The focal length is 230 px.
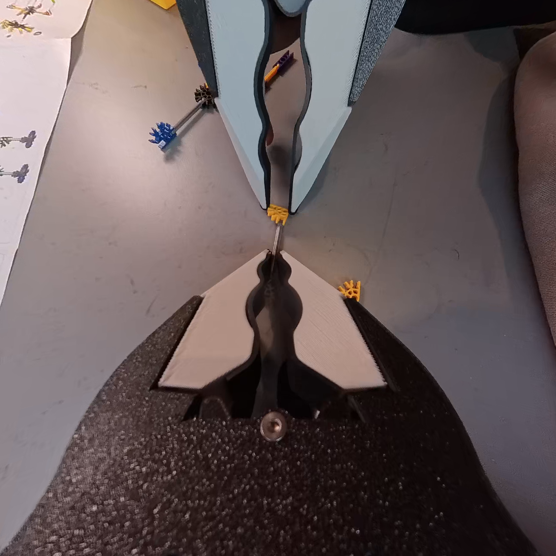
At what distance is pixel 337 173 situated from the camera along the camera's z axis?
17.2 cm

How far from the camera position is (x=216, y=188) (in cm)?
16.9

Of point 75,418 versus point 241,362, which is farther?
point 75,418

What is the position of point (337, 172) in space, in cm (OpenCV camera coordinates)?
(4.4, -7.8, 17.2)

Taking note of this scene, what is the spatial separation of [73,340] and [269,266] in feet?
0.427

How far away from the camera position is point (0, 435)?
0.130 metres

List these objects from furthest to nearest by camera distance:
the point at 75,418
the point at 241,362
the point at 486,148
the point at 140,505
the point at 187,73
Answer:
the point at 187,73 > the point at 486,148 > the point at 75,418 > the point at 241,362 > the point at 140,505

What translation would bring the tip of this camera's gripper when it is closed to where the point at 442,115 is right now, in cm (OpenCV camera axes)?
(12.9, -11.3, 3.1)

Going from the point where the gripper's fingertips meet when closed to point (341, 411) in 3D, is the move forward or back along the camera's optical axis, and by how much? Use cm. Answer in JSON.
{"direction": "back", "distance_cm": 9.5}

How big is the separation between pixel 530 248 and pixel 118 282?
0.877ft

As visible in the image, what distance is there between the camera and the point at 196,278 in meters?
0.153

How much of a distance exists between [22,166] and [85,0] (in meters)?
0.183

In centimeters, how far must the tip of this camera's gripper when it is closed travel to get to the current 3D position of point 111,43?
24.7

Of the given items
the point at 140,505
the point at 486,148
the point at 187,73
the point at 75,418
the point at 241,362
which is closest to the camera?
the point at 140,505

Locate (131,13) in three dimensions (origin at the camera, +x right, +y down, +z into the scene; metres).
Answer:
(-0.135, -0.243, 0.215)

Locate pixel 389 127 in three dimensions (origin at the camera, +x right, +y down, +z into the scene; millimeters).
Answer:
(87, -117, 182)

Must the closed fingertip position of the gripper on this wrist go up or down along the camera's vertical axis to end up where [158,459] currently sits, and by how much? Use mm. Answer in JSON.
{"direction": "down", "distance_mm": 51}

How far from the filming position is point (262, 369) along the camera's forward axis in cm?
13.8

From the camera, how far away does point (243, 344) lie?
0.076m

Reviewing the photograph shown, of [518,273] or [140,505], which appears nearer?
[140,505]

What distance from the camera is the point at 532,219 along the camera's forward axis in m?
0.148

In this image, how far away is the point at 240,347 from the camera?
0.075 metres

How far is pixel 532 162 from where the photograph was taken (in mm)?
150

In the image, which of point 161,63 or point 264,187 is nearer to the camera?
point 264,187

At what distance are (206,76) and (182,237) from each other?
0.090m

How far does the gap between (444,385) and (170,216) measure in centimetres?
20.4
